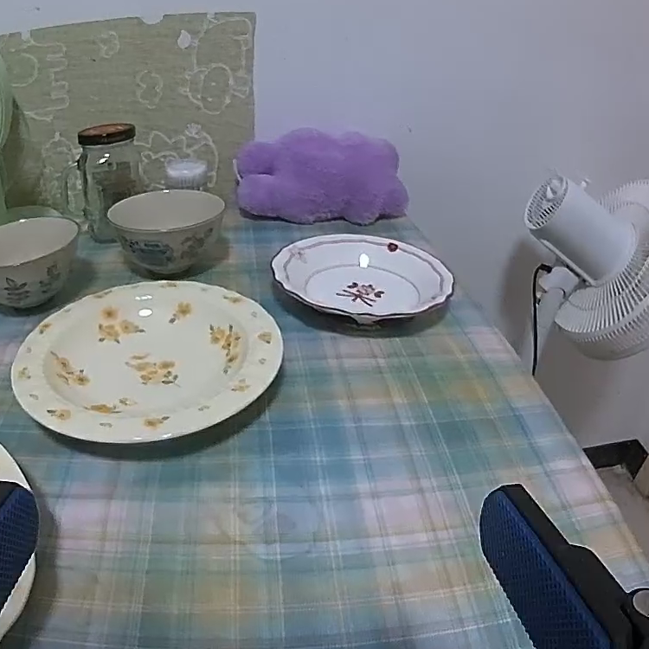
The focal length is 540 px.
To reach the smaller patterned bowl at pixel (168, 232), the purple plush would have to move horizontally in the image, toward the left.
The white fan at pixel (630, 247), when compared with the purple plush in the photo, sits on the right.
